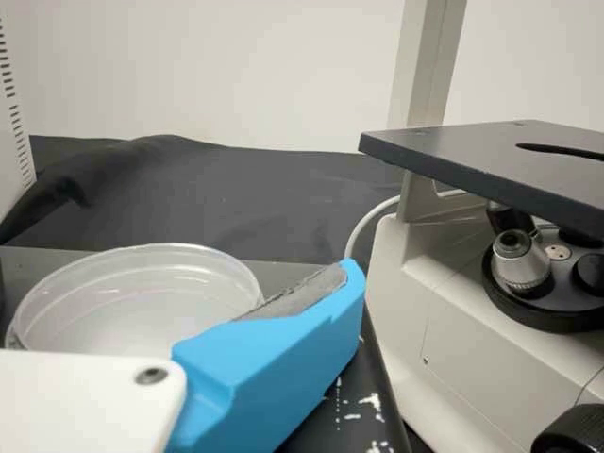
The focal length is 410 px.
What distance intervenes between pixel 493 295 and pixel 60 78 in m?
0.97

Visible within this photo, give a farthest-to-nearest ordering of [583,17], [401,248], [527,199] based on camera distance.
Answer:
[583,17] → [401,248] → [527,199]

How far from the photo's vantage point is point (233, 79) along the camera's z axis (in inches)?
33.38

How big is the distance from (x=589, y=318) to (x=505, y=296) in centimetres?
3.9

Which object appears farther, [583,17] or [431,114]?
[583,17]

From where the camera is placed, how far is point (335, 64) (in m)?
0.81

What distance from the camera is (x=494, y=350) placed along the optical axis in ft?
0.76

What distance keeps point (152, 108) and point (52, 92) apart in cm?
22.2

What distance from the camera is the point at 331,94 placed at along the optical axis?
0.84 meters

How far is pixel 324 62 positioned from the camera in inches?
32.08

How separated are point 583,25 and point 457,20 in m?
0.62

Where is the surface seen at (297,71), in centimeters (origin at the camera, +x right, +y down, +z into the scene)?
(-1.0, -31.0, 82.7)

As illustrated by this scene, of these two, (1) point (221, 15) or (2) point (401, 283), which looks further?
(1) point (221, 15)

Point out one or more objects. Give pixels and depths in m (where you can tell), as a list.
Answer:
- beige microscope (453,311): 0.254 m
- clear petri dish (133,302)

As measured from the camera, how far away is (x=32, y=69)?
0.89m

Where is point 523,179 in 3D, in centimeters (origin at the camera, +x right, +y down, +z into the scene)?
(10.1, -2.1, 18.9)

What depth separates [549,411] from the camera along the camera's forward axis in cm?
21.2

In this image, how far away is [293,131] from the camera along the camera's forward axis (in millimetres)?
878
